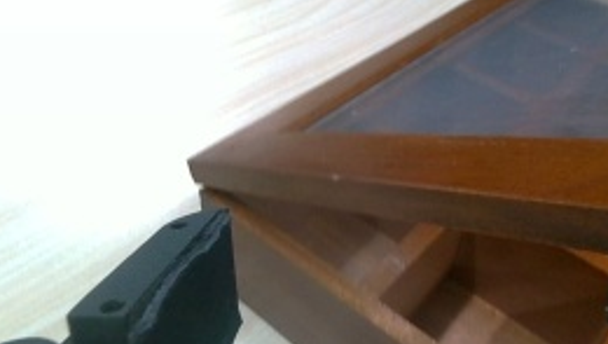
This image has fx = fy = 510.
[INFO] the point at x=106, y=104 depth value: 29.0 cm
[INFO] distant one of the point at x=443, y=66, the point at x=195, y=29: the point at x=195, y=29
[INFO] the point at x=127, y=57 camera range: 32.3 cm
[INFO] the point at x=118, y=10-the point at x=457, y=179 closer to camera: the point at x=457, y=179
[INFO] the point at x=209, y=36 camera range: 34.5 cm
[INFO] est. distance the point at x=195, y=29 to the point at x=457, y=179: 29.1 cm
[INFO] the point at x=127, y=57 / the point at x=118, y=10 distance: 6.1 cm
